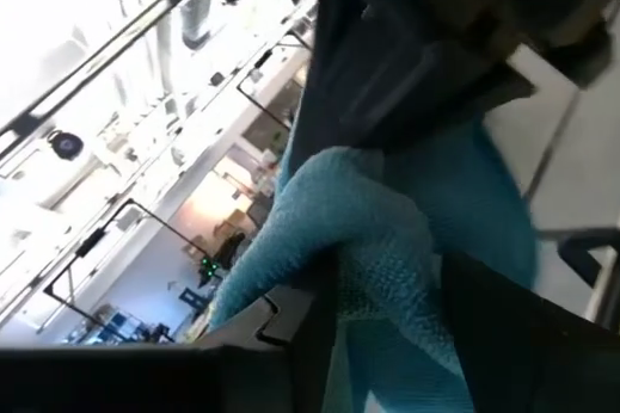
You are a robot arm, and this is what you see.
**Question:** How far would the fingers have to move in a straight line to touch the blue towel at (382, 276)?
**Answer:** 1.5 centimeters

